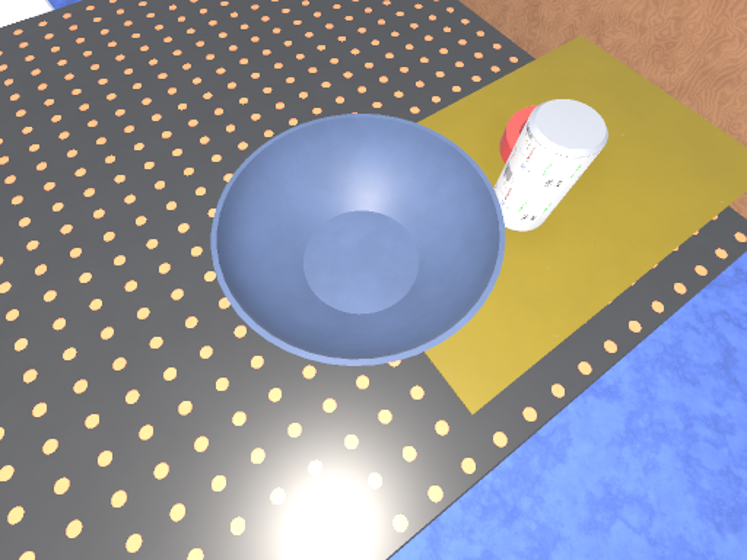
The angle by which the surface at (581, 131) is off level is 0°.
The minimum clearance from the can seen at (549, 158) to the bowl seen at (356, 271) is 1.3 inches.
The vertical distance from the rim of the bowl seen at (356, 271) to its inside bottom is 3.0 inches.
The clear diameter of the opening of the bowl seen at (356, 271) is 9.5 inches.
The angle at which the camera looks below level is 66°.
